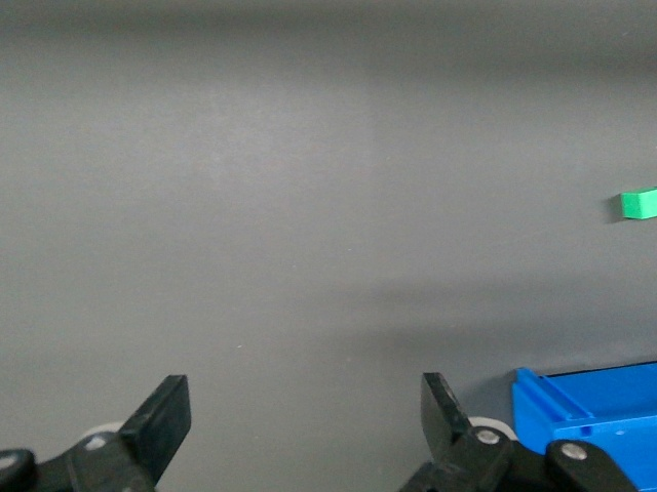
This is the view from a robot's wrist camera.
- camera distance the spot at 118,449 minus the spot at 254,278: -458 mm
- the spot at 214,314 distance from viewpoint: 569 mm
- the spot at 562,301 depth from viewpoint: 572 mm
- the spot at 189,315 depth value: 568 mm
